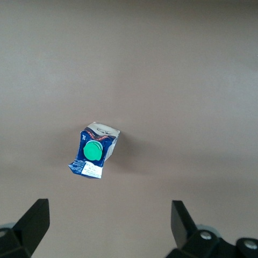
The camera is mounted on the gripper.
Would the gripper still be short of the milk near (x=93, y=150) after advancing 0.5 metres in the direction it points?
no
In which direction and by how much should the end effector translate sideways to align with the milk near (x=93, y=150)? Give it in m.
left 0.043 metres
